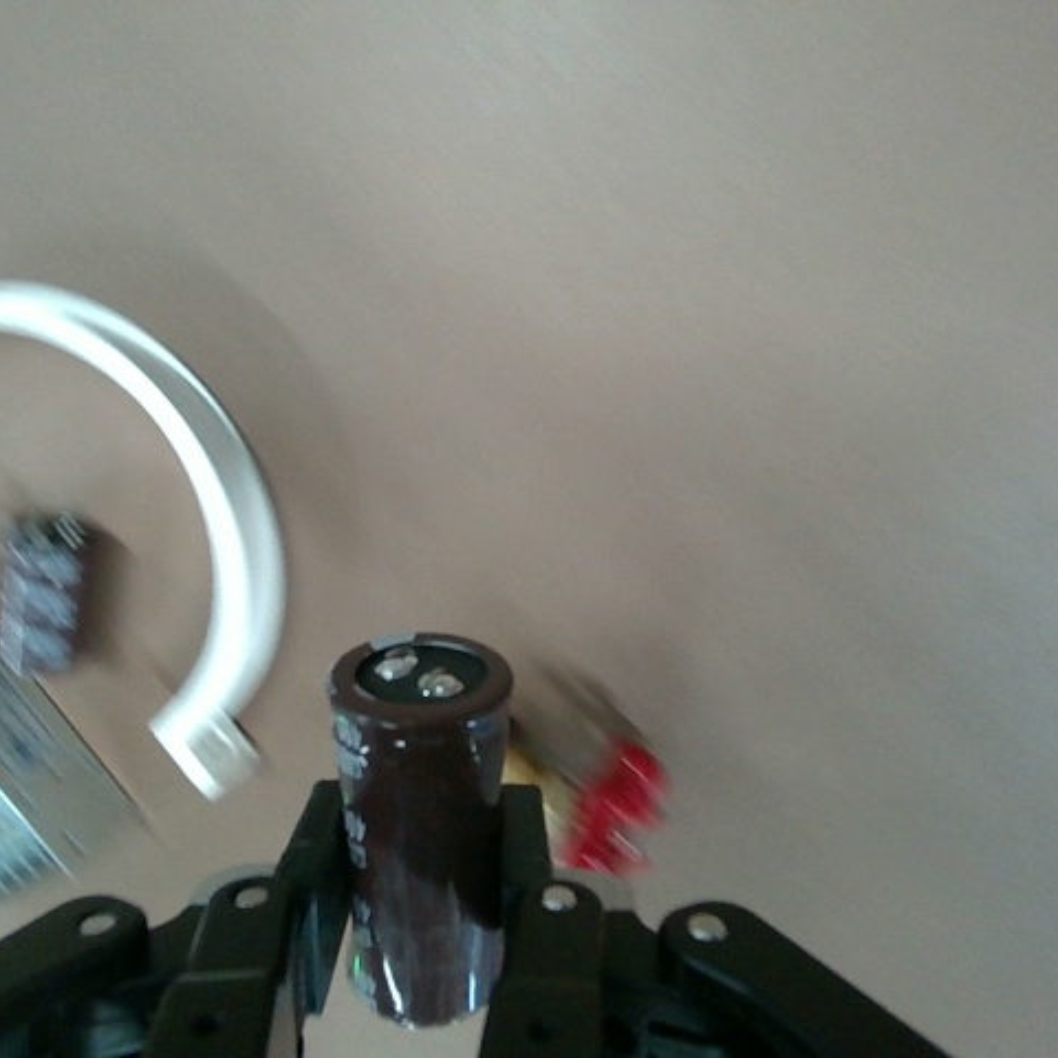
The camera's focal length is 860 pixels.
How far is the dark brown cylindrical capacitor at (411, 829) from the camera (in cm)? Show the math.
Actual span ≈ 2.4 cm
Opposite edges: (347, 829), (501, 829)
Span in the image = 501 - 347 = 154 px
Distance from the camera = focal length × actual span / span in the image = 860 × 2.4 / 154 = 13.4 cm
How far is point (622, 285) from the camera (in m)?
0.225
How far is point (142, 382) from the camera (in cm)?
24.0
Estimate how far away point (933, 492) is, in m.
0.223
